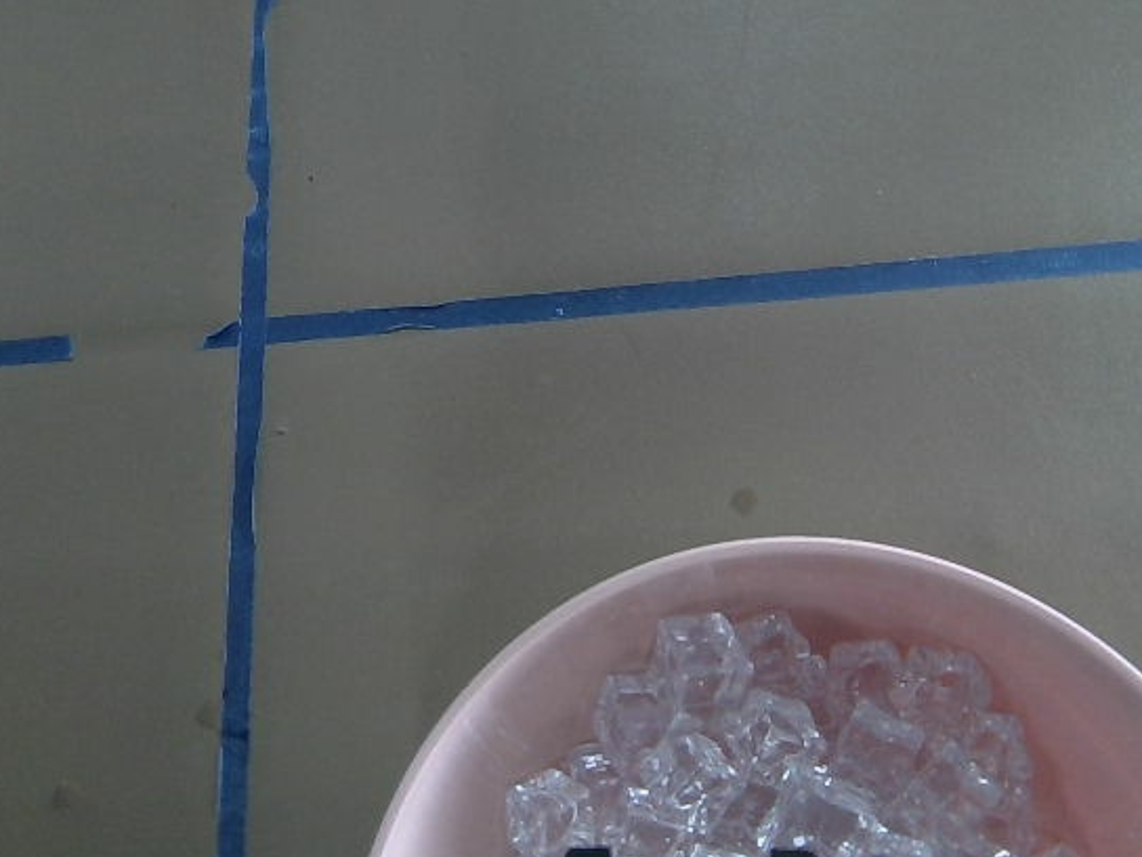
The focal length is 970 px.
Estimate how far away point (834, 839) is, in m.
0.252
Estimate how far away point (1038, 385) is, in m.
0.316
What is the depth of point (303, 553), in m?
0.337
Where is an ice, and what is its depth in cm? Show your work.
Location: (702, 666)
Edge pixels: (656, 669), (746, 658)
Size in the image = √((746 − 656)² + (669 − 658)²) = 91 px
True size ≈ 2.5 cm
Distance = focal length × true size ÷ size in the image = 970 × 2.5 ÷ 91 = 26.6 cm
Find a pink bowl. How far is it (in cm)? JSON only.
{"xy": [1140, 795], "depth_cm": 22.4}
